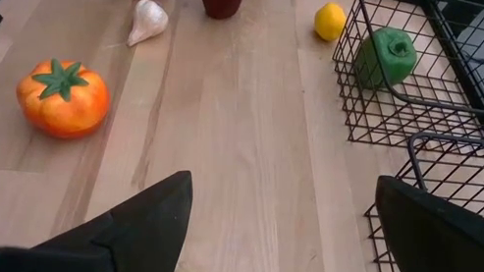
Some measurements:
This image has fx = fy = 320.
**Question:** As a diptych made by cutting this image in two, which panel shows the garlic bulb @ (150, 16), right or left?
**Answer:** left

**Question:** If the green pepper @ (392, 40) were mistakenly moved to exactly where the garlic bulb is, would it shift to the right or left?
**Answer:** left

